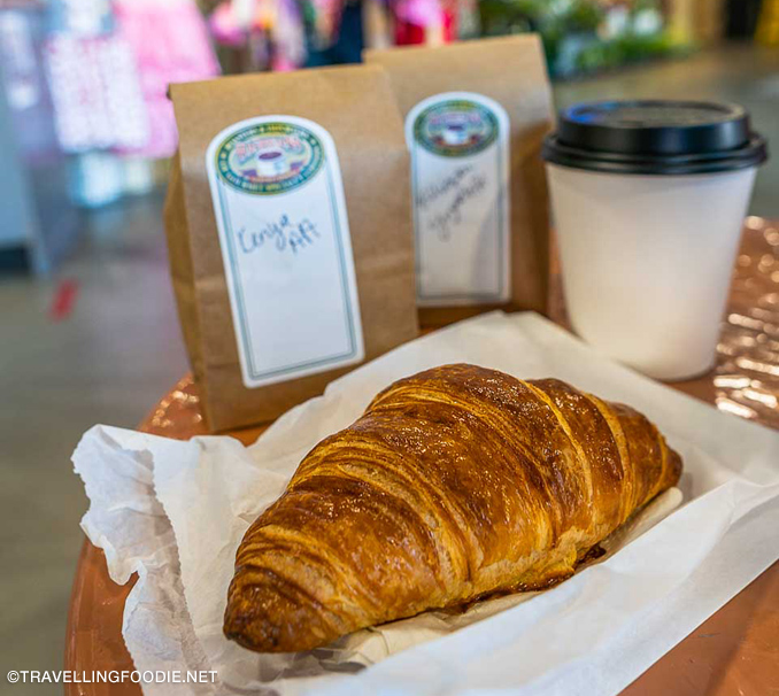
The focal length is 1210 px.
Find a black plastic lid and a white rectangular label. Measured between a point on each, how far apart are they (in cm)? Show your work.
Black plastic lid: pixel (655, 137), depth ≈ 50.6 cm
White rectangular label: pixel (285, 247), depth ≈ 52.8 cm
Gap in the image plane ≈ 16.2 cm
Depth gap = 52.8 − 50.6 = 2.2 cm
Distance = √(gap in the image plane² + depth gap²) = √(16.2² + 2.2²) = 16.3 cm
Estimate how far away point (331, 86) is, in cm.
52.8
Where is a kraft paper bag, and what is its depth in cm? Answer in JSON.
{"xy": [290, 234], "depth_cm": 52.6}
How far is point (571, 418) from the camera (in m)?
0.450
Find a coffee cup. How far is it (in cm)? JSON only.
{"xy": [652, 224], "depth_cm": 52.4}
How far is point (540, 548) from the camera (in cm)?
42.7
